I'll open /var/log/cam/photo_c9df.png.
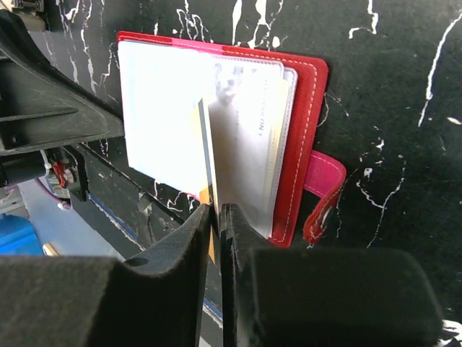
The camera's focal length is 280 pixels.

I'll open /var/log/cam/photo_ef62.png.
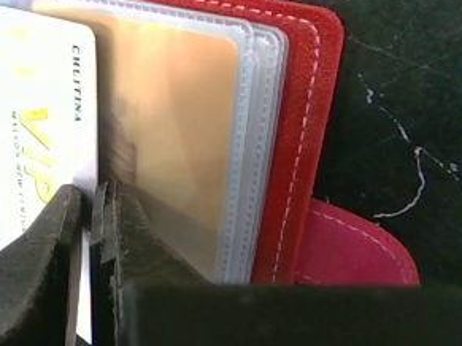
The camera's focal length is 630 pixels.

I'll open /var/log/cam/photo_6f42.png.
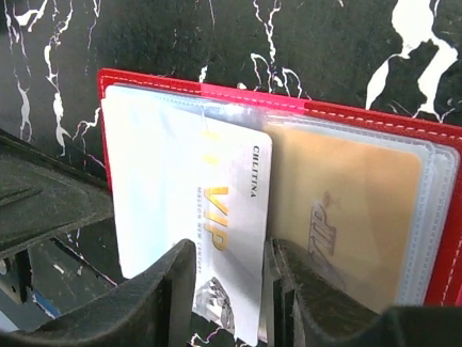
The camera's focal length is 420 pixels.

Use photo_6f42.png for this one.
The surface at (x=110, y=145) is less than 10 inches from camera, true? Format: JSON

{"estimate": true}

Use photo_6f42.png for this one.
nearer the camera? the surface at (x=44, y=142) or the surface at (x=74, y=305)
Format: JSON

{"estimate": "surface at (x=44, y=142)"}

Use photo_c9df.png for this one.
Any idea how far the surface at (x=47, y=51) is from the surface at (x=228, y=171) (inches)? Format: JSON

{"estimate_in": 10.6}

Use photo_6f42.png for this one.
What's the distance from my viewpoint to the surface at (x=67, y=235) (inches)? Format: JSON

{"estimate_in": 10.3}

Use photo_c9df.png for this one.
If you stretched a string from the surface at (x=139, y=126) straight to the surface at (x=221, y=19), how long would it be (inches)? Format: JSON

{"estimate_in": 3.8}

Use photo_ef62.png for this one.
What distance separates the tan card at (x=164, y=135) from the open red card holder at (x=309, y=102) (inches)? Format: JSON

{"estimate_in": 1.3}

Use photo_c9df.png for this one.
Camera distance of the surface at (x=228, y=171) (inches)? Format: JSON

{"estimate_in": 6.3}

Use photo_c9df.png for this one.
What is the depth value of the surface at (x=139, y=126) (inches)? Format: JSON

{"estimate_in": 8.2}

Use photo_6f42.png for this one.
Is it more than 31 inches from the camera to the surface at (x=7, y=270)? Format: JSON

{"estimate": false}

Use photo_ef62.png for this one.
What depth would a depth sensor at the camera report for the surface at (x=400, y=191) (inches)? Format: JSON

{"estimate_in": 5.2}

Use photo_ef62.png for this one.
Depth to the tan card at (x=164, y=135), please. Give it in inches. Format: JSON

{"estimate_in": 5.7}

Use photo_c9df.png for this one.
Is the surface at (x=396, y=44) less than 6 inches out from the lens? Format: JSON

{"estimate": true}

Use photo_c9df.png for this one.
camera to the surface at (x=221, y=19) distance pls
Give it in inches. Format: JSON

{"estimate_in": 5.8}

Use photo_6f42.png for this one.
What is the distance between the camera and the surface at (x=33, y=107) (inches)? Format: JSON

{"estimate_in": 9.5}

